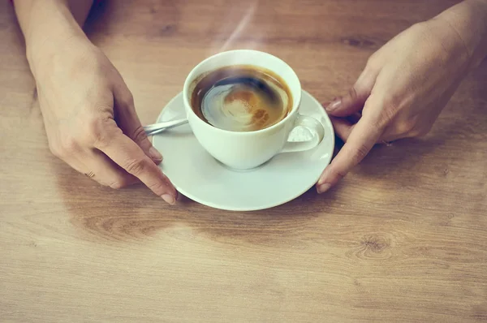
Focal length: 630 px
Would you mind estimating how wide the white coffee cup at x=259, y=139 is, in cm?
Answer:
approximately 9.2 centimetres
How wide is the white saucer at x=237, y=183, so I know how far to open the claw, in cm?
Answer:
approximately 13.0 centimetres
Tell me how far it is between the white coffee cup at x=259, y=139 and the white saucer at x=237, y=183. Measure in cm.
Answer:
approximately 4.7 centimetres
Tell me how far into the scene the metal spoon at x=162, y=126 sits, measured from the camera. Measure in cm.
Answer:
approximately 52.3 centimetres
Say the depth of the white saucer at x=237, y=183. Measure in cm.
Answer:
approximately 49.8 centimetres
